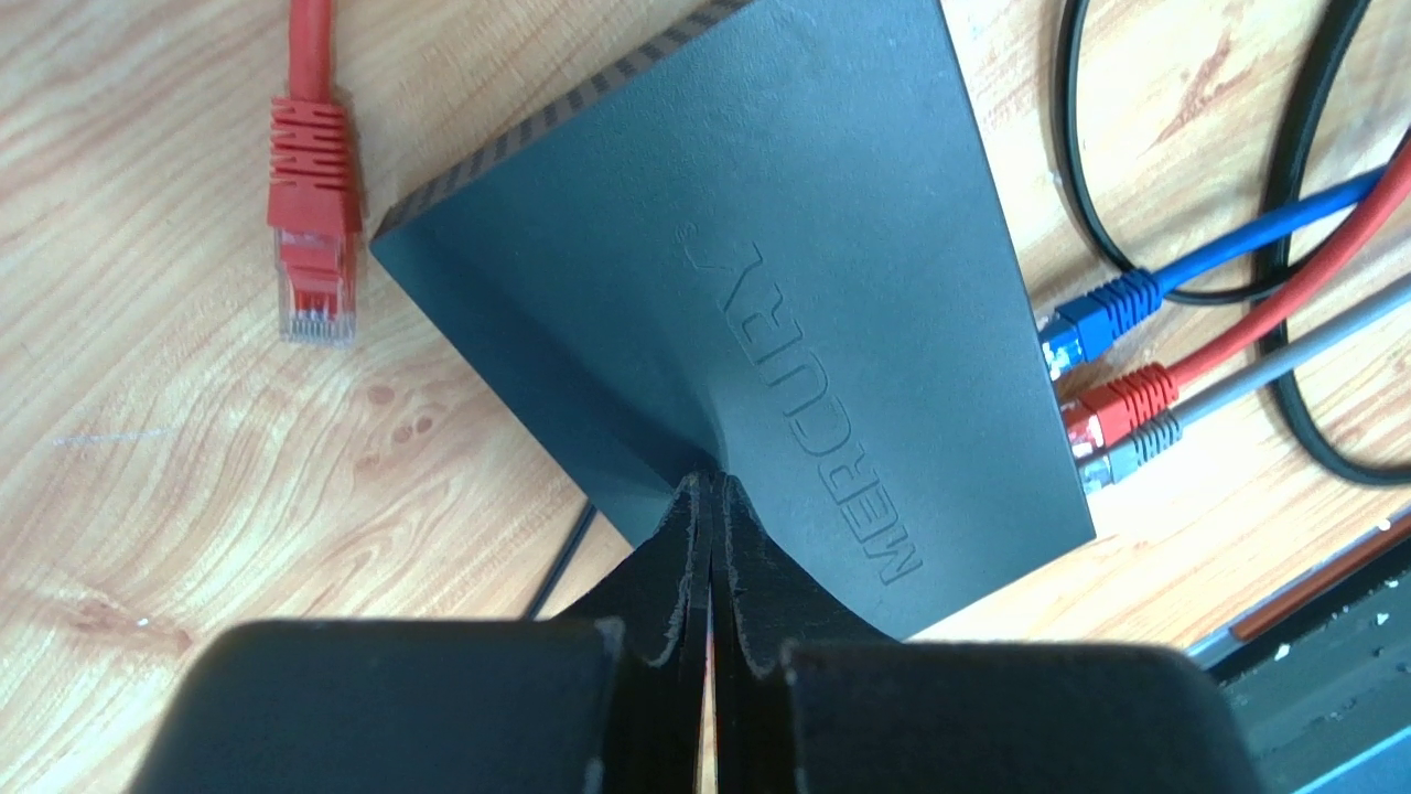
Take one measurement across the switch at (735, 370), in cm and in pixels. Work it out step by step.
Real size ~ 9.8 cm
Edges: (567, 472), (1002, 210)
Size in the image = sqrt((1002 - 567)**2 + (472 - 210)**2) = 508 px
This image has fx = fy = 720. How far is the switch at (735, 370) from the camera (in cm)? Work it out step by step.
Distance from the camera = focal length * real size / size in the image = 720 * 9.8 / 508 = 13.9 cm
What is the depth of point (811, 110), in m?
0.118
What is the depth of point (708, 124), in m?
0.116
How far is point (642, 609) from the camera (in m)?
0.079
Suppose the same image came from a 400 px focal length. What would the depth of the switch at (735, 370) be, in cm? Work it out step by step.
Distance from the camera = focal length * real size / size in the image = 400 * 9.8 / 508 = 7.7 cm
